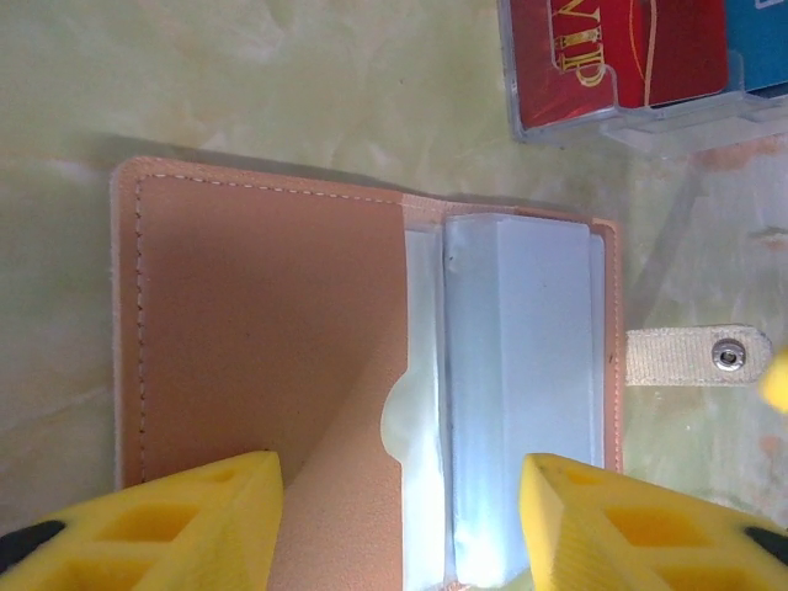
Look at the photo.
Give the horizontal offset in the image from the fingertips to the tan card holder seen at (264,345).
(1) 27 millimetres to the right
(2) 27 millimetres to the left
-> (2) 27 millimetres to the left
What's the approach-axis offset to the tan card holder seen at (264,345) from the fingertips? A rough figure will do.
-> 11 millimetres.
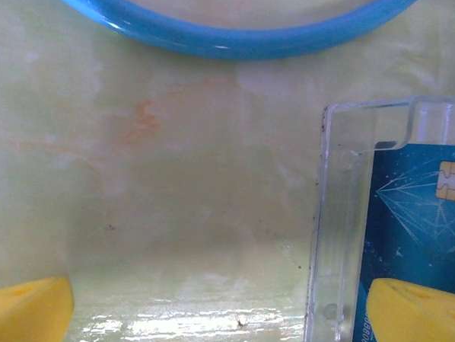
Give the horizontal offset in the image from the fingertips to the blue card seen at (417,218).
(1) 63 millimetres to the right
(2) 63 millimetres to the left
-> (1) 63 millimetres to the right
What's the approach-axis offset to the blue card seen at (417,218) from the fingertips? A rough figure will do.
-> 9 millimetres.
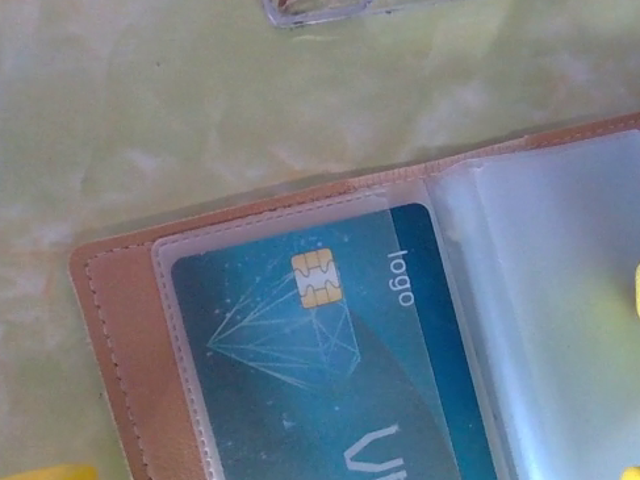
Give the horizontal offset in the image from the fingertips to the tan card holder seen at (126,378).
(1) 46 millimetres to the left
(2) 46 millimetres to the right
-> (1) 46 millimetres to the left
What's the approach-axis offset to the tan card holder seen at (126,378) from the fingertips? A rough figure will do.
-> 12 millimetres.
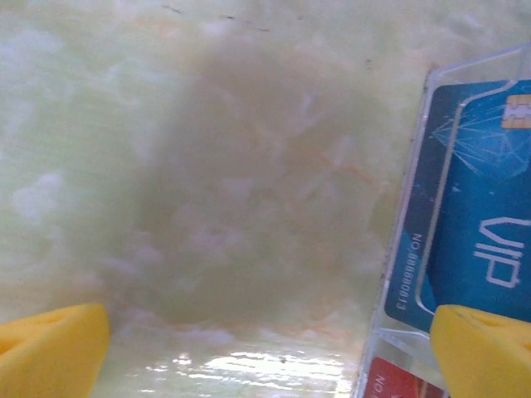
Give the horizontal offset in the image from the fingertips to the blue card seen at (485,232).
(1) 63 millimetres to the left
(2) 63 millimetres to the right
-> (2) 63 millimetres to the right
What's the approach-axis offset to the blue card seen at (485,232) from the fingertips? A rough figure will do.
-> 10 millimetres.
